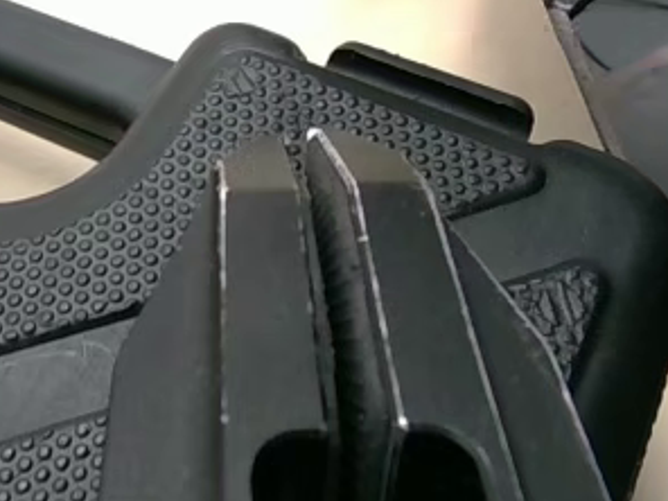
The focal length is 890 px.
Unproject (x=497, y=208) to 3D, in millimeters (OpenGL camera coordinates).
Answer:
(20, 5, -112)

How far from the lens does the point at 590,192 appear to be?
115 mm

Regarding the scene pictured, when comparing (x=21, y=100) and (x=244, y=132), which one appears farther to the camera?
(x=21, y=100)

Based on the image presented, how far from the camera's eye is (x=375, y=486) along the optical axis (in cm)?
6.2

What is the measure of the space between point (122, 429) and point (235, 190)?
0.026m

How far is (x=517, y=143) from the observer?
12.1 centimetres

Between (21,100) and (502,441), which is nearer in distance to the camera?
(502,441)

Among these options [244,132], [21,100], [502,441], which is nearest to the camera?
[502,441]

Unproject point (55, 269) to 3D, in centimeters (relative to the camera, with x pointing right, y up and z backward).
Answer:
(-3.4, -0.2, -10.5)

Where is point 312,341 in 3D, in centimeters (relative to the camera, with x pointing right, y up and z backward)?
(-0.2, -0.6, -6.4)

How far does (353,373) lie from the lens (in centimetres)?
6.5

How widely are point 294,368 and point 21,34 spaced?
12.2cm

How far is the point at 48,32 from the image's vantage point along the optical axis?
0.525 feet

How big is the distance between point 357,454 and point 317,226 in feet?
0.081

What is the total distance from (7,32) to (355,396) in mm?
125

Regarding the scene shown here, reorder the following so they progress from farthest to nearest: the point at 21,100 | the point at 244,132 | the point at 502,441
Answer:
the point at 21,100 → the point at 244,132 → the point at 502,441

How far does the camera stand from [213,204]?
7.9 cm

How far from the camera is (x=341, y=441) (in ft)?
0.210

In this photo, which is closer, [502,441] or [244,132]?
[502,441]

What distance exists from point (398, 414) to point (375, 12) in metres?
0.176

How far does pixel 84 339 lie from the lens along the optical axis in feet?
0.322

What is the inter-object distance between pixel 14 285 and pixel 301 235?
0.047m

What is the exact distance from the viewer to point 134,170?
11.3 centimetres
